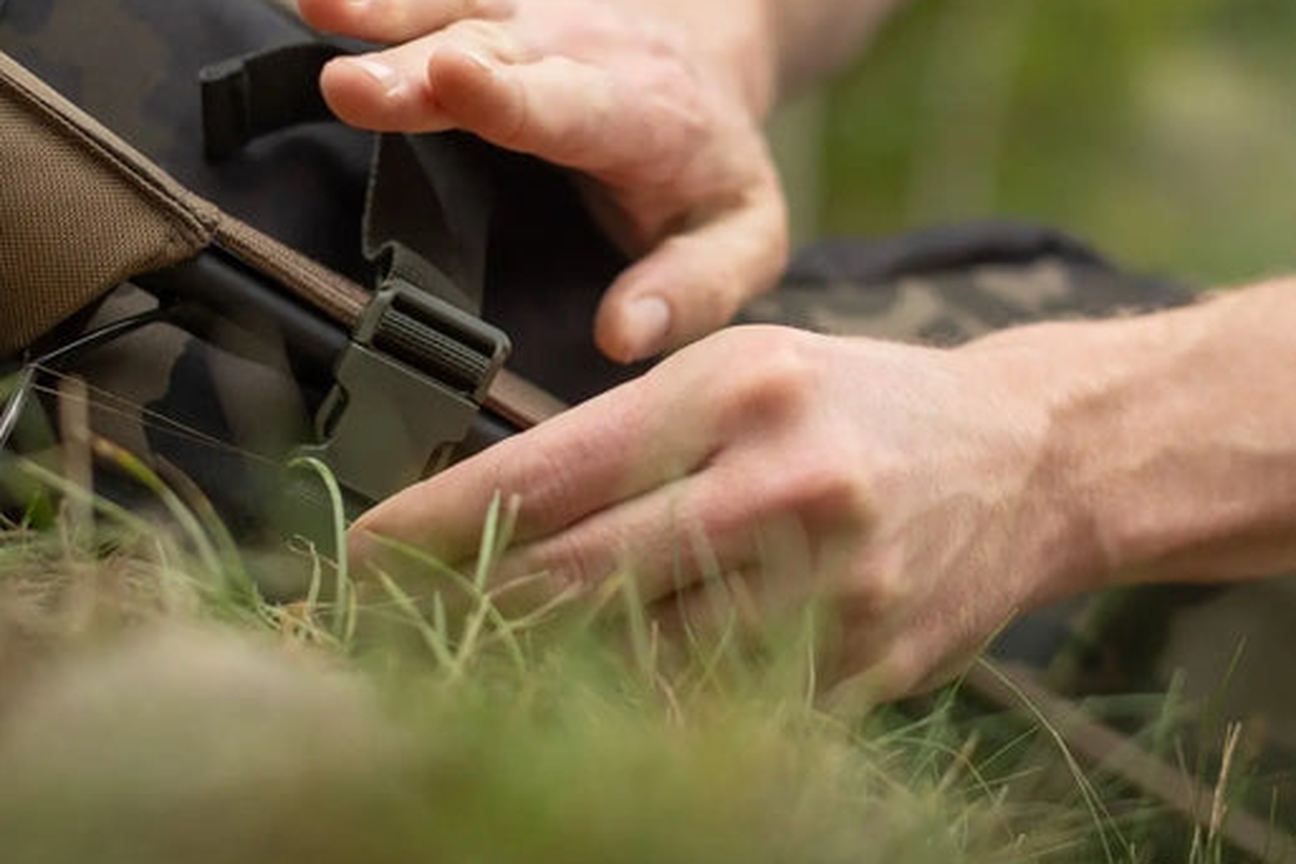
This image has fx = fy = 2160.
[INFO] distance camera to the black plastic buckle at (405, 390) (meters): 0.484
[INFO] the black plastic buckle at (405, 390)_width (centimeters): 3.3
